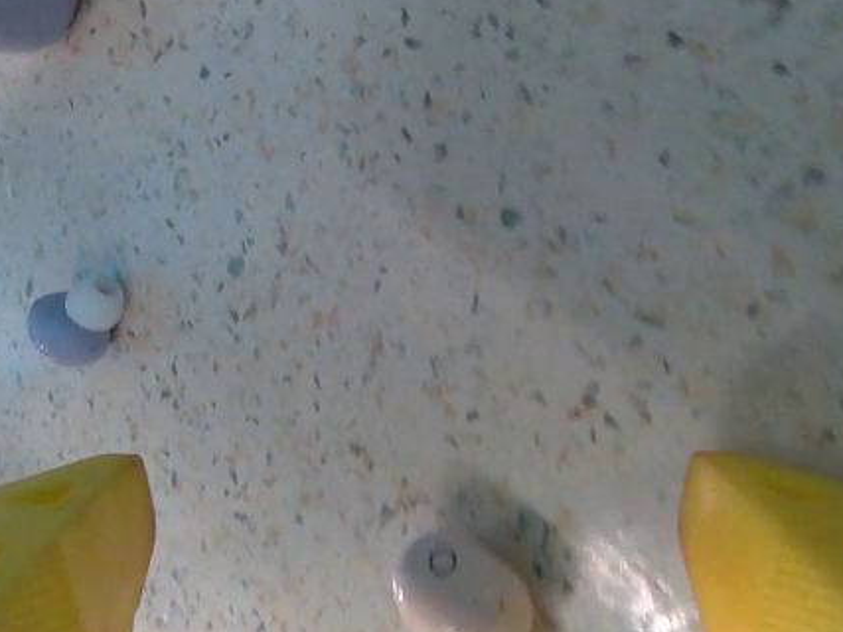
<question>If I want the fingers aimed exactly at the pale pink plastic earbud at (464,603), how do I shift them without going forward? (Unit: centimetres) Answer in JSON. Count left and up as positive.</question>
<answer>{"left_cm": -0.7, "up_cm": -2.5}</answer>
